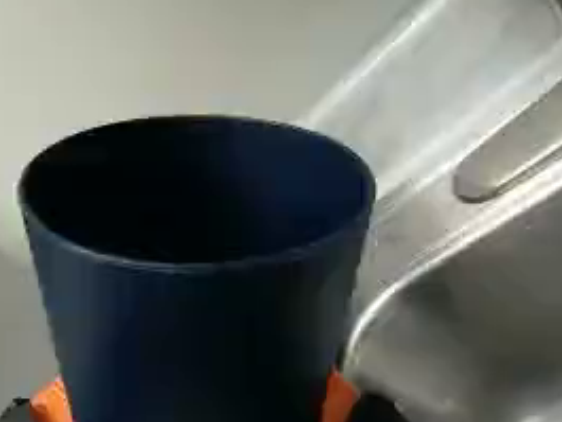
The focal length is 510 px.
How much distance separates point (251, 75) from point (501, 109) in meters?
0.201

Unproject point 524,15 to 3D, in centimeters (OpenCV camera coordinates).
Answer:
(17.2, -13.8, 42.8)

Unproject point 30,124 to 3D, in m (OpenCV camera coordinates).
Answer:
(-0.244, -0.086, 0.479)

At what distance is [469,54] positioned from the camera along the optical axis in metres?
0.442

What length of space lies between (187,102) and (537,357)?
36.5cm

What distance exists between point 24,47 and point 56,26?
37 mm

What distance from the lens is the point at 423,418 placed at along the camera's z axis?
39.1 centimetres

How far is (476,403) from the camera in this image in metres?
0.432

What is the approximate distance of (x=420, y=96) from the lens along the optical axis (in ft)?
1.507

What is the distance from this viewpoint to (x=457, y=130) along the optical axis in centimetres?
46.8

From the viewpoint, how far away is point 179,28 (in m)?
0.439

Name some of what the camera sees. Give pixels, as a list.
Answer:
- dark blue tapered cup (189, 361)

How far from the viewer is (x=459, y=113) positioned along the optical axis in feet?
1.526

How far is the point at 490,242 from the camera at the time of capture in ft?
1.260

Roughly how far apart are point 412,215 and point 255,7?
20.9 centimetres
